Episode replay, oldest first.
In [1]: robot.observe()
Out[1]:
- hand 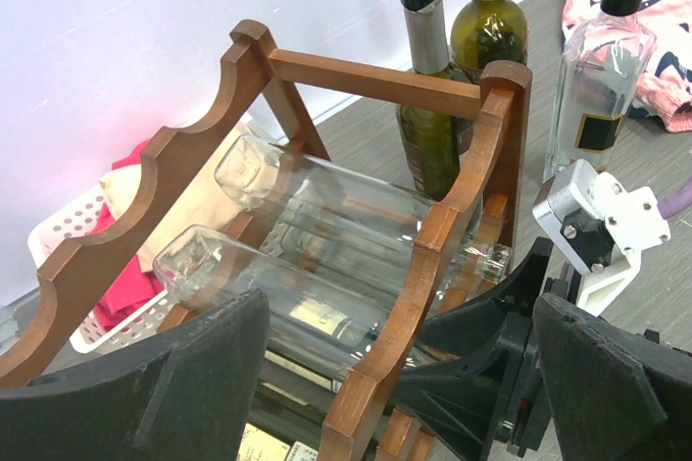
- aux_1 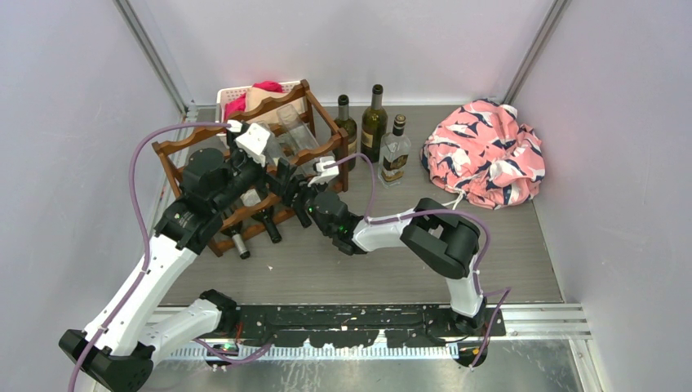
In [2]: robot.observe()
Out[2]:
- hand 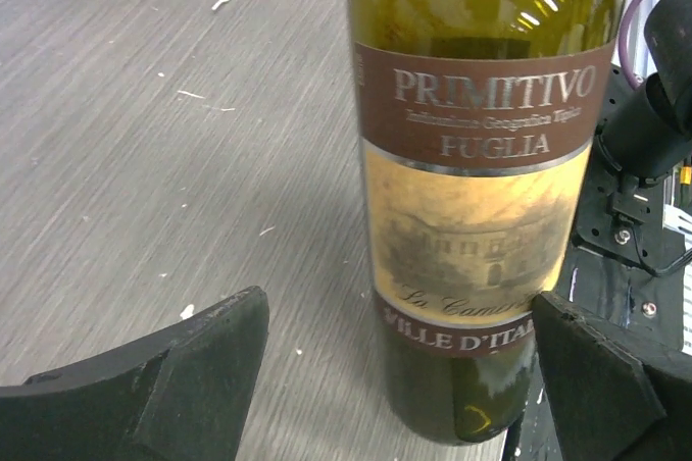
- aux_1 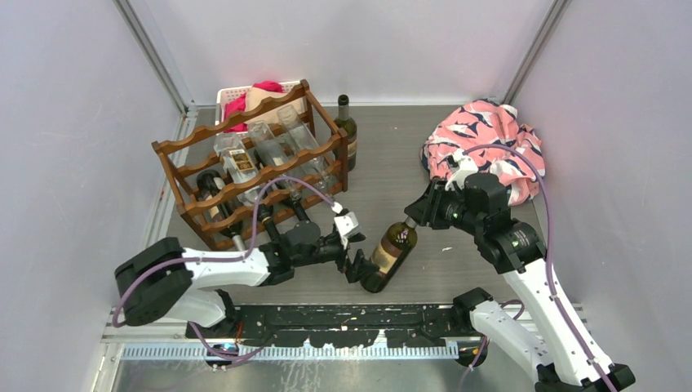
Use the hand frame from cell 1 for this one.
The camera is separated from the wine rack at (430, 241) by 224 mm.
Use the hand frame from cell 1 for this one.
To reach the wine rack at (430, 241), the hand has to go right.
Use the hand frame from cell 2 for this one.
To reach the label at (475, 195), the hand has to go right.
